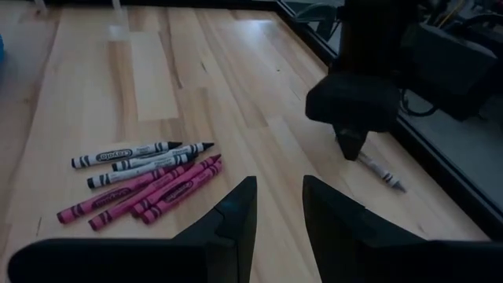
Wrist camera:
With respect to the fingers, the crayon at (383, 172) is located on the right.
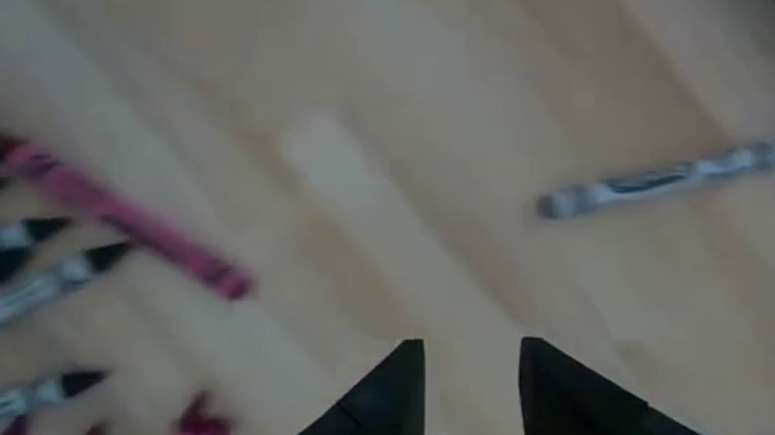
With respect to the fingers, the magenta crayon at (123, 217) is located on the left.
